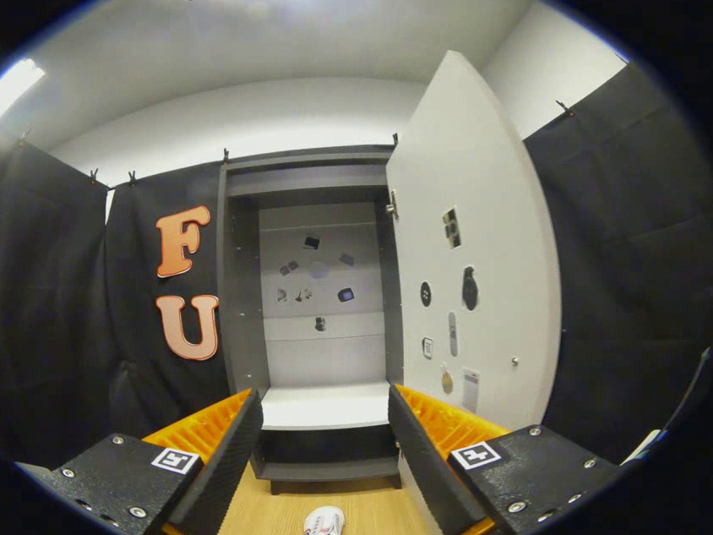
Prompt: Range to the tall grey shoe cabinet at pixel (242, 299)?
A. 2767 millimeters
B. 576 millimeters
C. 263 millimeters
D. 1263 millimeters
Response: B.

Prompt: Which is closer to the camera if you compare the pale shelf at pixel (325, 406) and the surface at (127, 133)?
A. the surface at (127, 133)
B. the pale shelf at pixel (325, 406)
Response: B.

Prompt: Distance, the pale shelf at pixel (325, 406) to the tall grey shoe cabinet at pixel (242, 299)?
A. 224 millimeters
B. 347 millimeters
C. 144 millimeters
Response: B.

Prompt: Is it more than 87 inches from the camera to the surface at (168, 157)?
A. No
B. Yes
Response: A.

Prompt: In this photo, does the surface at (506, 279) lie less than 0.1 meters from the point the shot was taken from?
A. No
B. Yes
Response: A.

